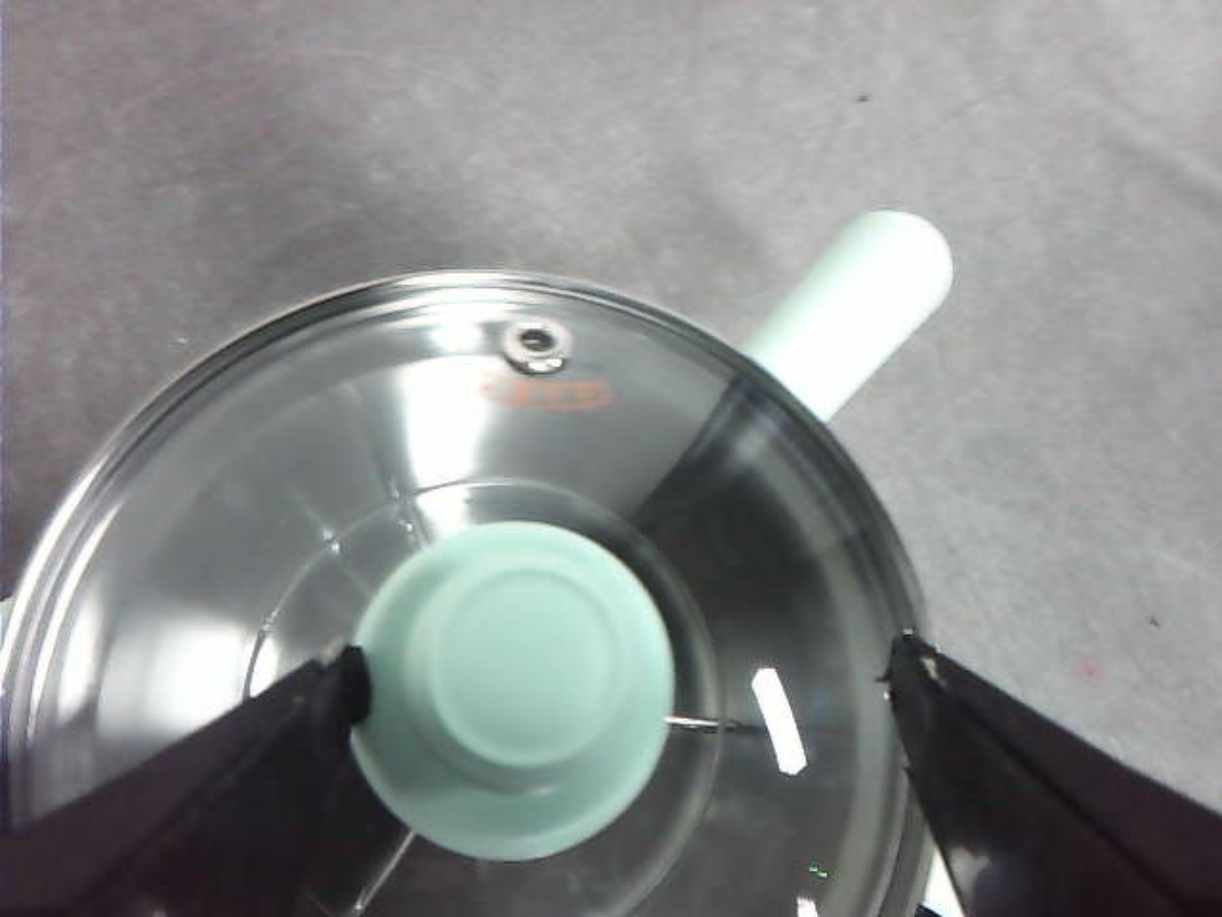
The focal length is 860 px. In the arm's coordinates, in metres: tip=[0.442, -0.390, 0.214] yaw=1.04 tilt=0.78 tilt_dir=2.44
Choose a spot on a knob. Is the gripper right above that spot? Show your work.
Knob: at (512, 686)
Where the gripper would land: (632, 667)
Gap right in the image ~ -0.017 m
Gap up in the image ~ -0.004 m
Image right, in the arm's axes = (cos(yaw), sin(yaw)) = (cos(1.04), sin(1.04)) = (0.506, 0.862)
Image up, in the arm's axes = (-sin(yaw), cos(yaw)) = (-0.862, 0.506)
Move = gap right * image right + gap up * image up = -0.017 * (0.506, 0.862) + (-0.004) * (-0.862, 0.506) = (-0.005, -0.017) m
Goal = tip + move = (0.442, -0.390) + (-0.005, -0.017) = (0.437, -0.407) m
Length of the move = sqrt((-0.005)**2 + (-0.017)**2) = 0.018 m
Lined up (within 0.02 m)? 0.018 < 0.02, so yes
